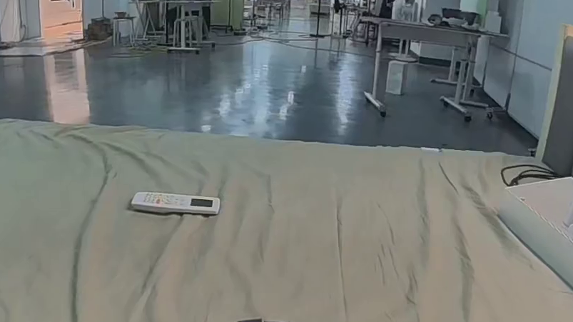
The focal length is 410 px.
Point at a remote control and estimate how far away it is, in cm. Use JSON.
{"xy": [152, 203], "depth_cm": 70.7}
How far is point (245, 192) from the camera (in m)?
0.782
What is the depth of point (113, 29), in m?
6.465
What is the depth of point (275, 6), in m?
6.467
